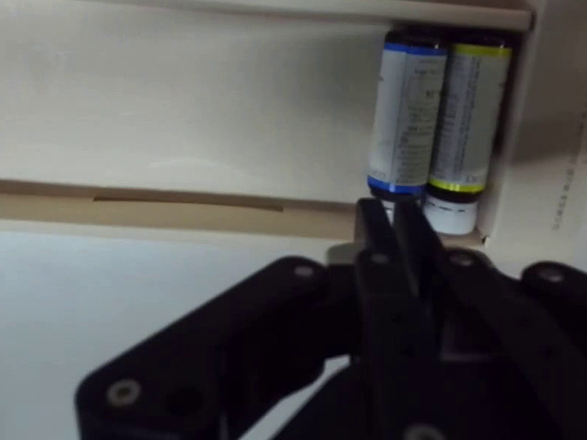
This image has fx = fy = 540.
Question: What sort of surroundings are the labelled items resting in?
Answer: A pale, open box-like compartment

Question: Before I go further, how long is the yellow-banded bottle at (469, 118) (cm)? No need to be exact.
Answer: 7 cm.

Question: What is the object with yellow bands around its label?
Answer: It is a small dark bottle with a white cap and a pale label.

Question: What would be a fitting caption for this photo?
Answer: Robot gripper reaching toward two labelled bottles

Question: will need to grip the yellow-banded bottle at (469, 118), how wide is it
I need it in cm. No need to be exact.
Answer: 2 cm.

